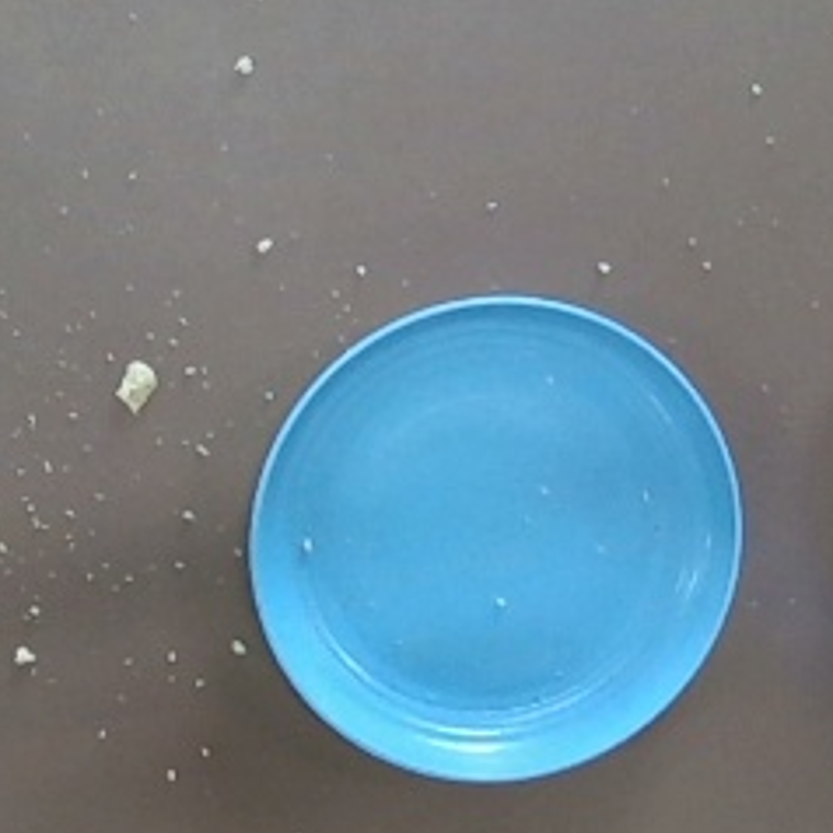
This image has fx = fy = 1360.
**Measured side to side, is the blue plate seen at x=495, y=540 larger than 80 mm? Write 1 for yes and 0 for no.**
1

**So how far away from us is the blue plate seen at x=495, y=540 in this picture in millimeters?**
558 mm.

